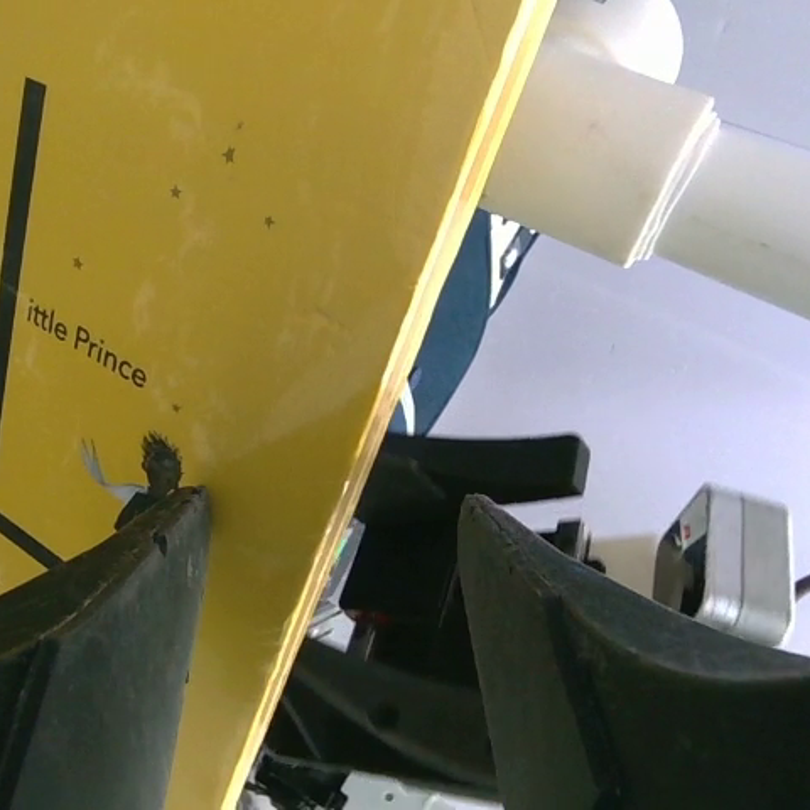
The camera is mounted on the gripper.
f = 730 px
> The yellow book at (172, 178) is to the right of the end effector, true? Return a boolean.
false
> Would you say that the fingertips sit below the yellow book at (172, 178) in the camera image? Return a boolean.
True.
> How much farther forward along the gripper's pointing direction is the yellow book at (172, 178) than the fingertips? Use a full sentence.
The gripper's remaining advance to be level with the yellow book at (172, 178) is 3.6 cm.
